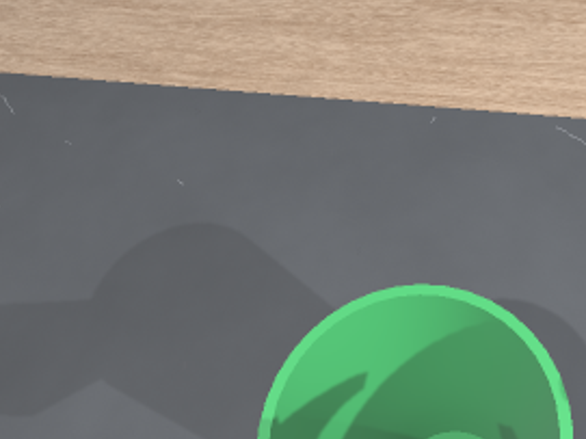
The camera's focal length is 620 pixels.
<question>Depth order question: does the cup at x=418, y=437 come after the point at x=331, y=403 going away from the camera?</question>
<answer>yes</answer>
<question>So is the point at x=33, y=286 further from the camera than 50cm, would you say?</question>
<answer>no</answer>
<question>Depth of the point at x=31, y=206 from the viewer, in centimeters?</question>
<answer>38.6cm</answer>
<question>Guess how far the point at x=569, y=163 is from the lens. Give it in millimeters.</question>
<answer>292mm</answer>
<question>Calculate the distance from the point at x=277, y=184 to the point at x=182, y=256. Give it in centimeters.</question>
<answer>6.0cm</answer>
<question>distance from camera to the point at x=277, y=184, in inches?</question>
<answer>13.5in</answer>
